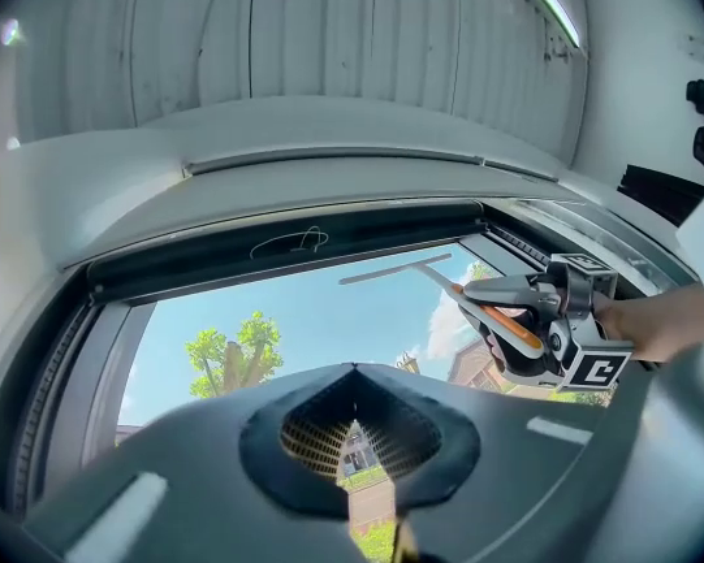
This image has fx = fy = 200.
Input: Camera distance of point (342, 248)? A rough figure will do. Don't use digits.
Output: Twenty-eight centimetres
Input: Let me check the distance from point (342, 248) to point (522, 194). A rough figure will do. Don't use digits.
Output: Forty-six centimetres
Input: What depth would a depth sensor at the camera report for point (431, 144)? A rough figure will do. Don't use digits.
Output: Ninety-three centimetres
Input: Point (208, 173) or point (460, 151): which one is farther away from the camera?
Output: Point (460, 151)
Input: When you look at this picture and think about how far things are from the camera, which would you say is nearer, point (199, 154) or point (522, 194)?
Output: Point (522, 194)
